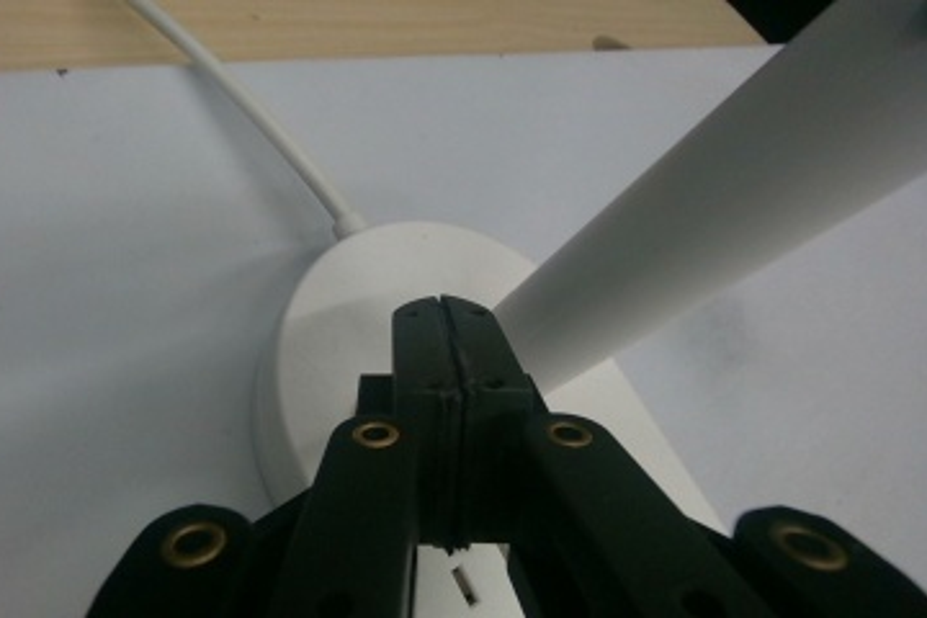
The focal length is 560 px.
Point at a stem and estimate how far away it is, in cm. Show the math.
Pixel: (730, 194)
Edge pixels: (695, 128), (771, 260)
Size in the image = √((771 − 695)² + (260 − 128)²) = 152 px
True size ≈ 2.1 cm
Depth = focal length × true size / size in the image = 560 × 2.1 / 152 = 7.7 cm
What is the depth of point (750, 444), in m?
0.214
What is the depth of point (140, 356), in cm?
14.3
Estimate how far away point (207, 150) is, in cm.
18.2
